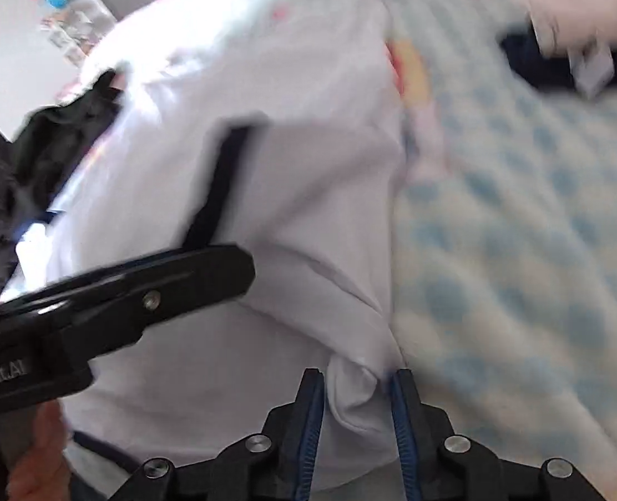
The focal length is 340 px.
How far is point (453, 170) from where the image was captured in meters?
0.150

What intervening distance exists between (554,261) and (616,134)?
10.4 cm

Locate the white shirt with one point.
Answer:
(273, 198)

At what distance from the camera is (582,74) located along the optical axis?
0.140m

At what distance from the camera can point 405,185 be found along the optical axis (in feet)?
0.525

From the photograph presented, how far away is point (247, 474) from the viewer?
6.3 cm

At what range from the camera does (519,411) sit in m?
0.093

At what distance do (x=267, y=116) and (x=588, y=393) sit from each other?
10.33 inches

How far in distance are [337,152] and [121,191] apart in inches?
10.00

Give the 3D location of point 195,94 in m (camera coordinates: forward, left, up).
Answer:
(0.355, 0.135, 0.184)

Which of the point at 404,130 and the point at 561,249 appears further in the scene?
the point at 404,130

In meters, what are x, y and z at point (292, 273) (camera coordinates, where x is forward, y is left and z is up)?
(0.139, 0.006, -0.009)

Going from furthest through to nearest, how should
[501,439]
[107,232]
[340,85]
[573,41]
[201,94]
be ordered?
[201,94] > [107,232] > [340,85] > [573,41] > [501,439]

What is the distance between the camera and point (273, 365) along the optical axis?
0.465 feet

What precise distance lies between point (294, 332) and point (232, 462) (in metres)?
0.075

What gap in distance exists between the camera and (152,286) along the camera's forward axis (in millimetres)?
101

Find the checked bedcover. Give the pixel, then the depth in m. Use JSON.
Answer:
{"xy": [606, 292], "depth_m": 0.092}

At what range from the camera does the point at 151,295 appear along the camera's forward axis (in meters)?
0.099

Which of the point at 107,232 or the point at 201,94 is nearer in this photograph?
the point at 107,232
